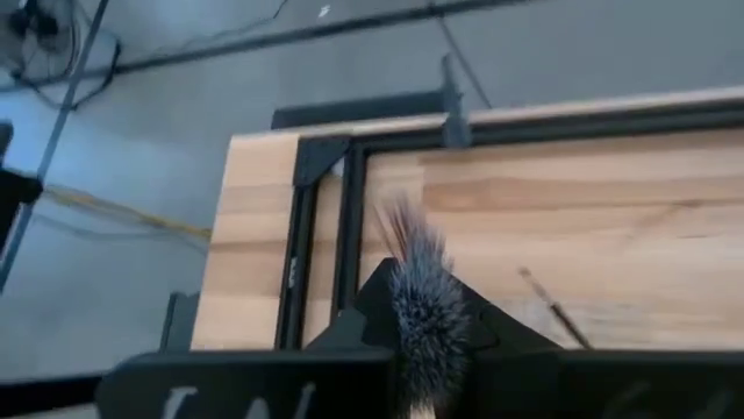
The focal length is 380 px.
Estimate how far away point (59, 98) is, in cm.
211.1
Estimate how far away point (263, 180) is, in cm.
44.9
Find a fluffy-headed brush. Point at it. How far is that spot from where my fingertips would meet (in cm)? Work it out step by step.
Where the fingertips would meet: at (410, 279), depth ~ 11.0 cm
Fluffy-headed brush: at (424, 289), depth ~ 8.6 cm
Forward = object depth - fingertip depth = 8.6 - 11.0 = -2.4 cm
Right of the fingertips ~ 0.1 cm
Down from the fingertips ~ -0.2 cm
Total distance = sqrt(forward**2 + right**2 + down**2) = sqrt((-2.4)**2 + 0.1**2 + (-0.2)**2) = 2.4 cm
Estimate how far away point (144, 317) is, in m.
1.45
